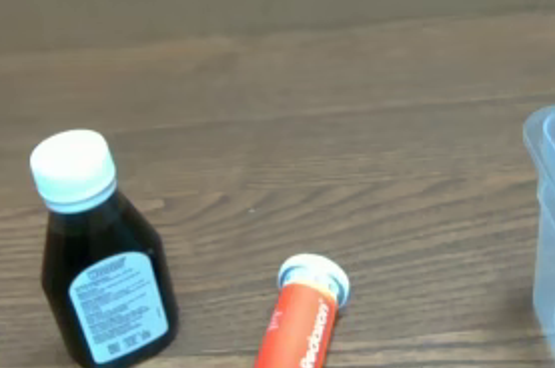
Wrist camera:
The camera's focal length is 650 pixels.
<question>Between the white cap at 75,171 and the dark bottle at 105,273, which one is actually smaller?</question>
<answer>white cap</answer>
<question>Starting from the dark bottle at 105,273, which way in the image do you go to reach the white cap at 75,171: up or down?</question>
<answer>up</answer>
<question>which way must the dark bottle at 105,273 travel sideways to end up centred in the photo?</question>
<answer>right</answer>
